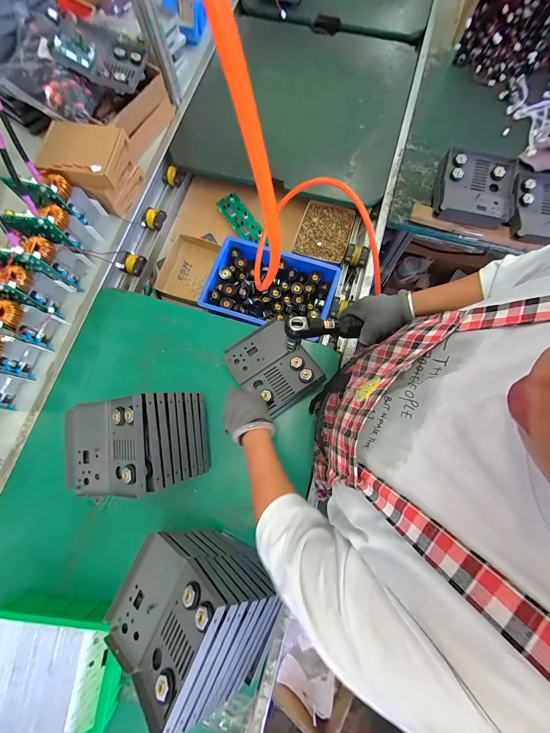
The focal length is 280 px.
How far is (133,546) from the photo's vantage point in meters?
0.60

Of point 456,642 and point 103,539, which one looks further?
point 103,539

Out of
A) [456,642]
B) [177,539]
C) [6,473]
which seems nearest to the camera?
[456,642]

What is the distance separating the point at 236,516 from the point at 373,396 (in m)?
0.43

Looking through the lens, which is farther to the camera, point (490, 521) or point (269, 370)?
point (269, 370)

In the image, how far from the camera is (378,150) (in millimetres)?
774

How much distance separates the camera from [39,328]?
0.61 meters

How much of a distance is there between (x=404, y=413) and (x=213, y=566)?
14.25 inches

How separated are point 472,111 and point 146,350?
1.14m

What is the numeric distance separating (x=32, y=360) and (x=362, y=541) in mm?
739

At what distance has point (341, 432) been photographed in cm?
30.7

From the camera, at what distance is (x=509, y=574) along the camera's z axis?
15.3 cm

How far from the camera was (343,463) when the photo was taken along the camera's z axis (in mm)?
301

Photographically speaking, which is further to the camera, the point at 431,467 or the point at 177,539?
the point at 177,539

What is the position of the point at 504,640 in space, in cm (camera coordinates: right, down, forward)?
(11.4, 13.6, 13.9)

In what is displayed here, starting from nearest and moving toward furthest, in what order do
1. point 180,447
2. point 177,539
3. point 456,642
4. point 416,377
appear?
point 456,642, point 416,377, point 177,539, point 180,447

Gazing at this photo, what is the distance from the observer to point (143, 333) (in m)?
0.66

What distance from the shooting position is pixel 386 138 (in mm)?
783

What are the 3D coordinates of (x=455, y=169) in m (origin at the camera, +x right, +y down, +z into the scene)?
(0.434, -0.475, 0.673)

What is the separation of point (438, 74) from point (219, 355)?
41.18 inches

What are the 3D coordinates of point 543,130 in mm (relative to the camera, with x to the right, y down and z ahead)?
(733, -644, 764)

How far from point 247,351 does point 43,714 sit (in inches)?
26.48

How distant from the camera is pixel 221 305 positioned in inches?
26.48
